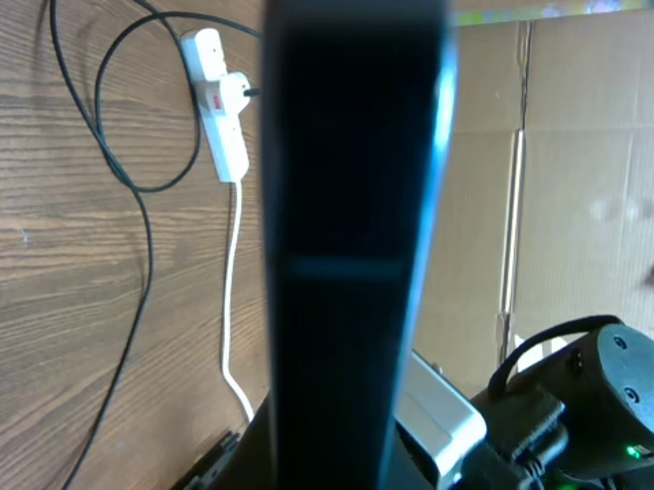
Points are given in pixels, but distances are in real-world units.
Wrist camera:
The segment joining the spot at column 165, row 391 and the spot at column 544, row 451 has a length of 49 centimeters.
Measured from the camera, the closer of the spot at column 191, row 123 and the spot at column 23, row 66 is the spot at column 23, row 66.
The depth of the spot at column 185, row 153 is 57 centimeters.
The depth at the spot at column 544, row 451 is 16 centimeters.
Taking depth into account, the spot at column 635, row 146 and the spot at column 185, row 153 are 83 centimeters apart.
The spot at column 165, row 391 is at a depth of 55 centimeters.
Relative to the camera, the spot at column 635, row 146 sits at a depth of 87 centimeters.
